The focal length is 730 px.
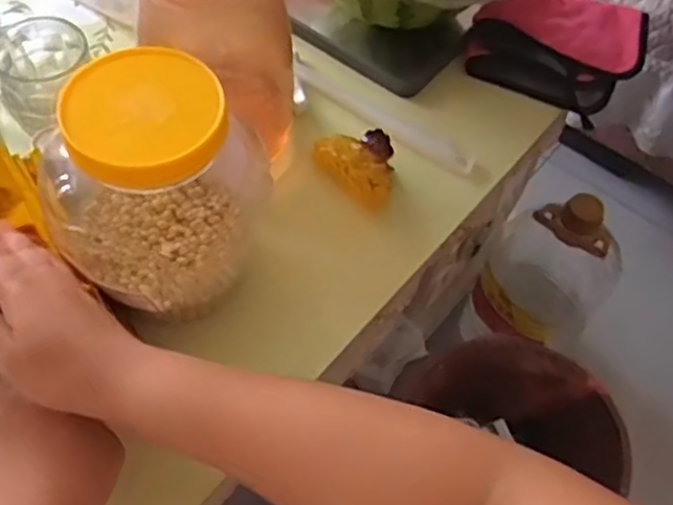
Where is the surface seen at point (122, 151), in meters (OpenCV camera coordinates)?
(-0.122, -0.058, 0.413)

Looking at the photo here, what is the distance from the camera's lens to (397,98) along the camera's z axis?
2.237ft

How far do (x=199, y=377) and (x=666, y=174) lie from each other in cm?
103.9

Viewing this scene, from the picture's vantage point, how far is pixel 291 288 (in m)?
0.582

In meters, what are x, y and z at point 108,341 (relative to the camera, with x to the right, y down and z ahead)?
(-0.126, 0.049, 0.402)

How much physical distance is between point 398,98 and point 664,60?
538mm

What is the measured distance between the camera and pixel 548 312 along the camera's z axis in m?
1.083

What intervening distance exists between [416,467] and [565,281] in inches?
29.58

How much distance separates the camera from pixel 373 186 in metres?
0.603

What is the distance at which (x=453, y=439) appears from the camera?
353 millimetres

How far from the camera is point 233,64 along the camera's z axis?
588 mm

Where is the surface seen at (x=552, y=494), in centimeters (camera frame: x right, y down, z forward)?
(9.7, 10.9, 33.7)

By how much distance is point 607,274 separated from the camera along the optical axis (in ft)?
3.198

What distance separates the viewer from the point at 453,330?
1.117m

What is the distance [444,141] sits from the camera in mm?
656

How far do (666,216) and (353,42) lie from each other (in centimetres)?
76.4
